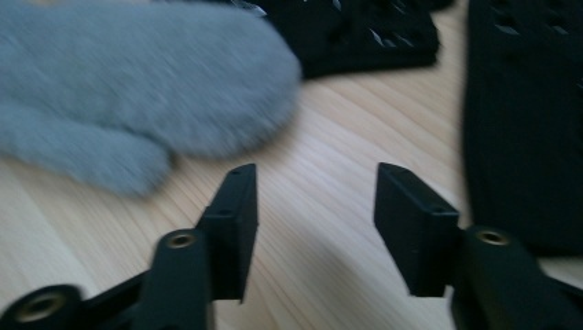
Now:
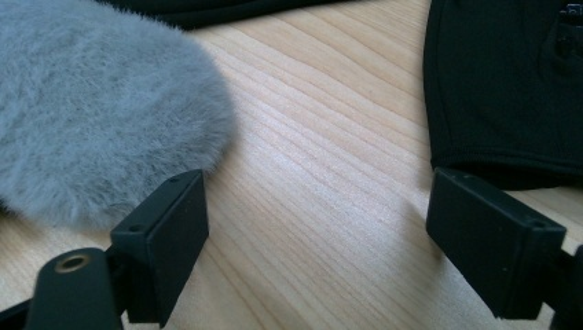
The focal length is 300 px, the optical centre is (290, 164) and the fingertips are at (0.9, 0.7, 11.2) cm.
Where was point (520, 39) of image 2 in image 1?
[546, 123]
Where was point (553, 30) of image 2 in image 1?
[574, 115]
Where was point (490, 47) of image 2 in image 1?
[521, 129]
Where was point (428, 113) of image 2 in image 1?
[470, 188]
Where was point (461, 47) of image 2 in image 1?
[497, 128]
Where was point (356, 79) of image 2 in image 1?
[401, 149]
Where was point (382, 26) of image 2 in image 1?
[423, 99]
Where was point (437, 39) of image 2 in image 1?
[475, 119]
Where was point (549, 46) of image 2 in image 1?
[571, 131]
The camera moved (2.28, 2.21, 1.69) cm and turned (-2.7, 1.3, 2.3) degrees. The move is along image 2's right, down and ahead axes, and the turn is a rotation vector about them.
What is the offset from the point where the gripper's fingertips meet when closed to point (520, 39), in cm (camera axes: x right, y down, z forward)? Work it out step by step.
Match in image 1: (546, 123)
Lens distortion: small
Without the rotation = (546, 123) rotated by (2.7, -1.3, -2.3) degrees = (534, 99)
Disparity in y = 99 - 39 = 60 px
Pixels from centre = 99 - 164 = -65 px
Depth = (focal length * move down - pixels from centre * move ahead) / disparity = (300 * 2.21 - (-65) * 1.69) / 60 = (663 - (-109.85)) / 60 = 772.85 / 60 = 12.9 cm
Right of the camera: about 10.0 cm
Down from the camera: about -5.5 cm
From the fingertips = (right, down, depth) - fingertips = (10.0, -5.5, 12.9) - (0.9, 0.7, 11.2) = (9.1, -6.2, 1.7) cm
Between the fingers? no
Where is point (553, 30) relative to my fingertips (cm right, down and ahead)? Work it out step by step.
Match in image 1: (574, 115)
Lens distortion: small
Without the rotation = (574, 115) rotated by (2.7, -1.3, -2.3) degrees = (562, 90)
Disparity in y = 90 - 30 = 60 px
Pixels from centre = 90 - 164 = -74 px
Depth = (focal length * move down - pixels from centre * move ahead) / disparity = (300 * 2.21 - (-74) * 1.69) / 60 = (663 - (-125.06)) / 60 = 788.06 / 60 = 13.1 cm
Right of the camera = (x - centre x) * depth / focal length = (553 - 290) * 13.1 / 300 = 11.5 cm
Down from the camera = (y - centre y) * depth / focal length = (30 - 164) * 13.1 / 300 = -5.9 cm
From the fingertips = (right, down, depth) - fingertips = (11.5, -5.9, 13.1) - (0.9, 0.7, 11.2) = (10.6, -6.6, 1.9) cm
Between the fingers? no
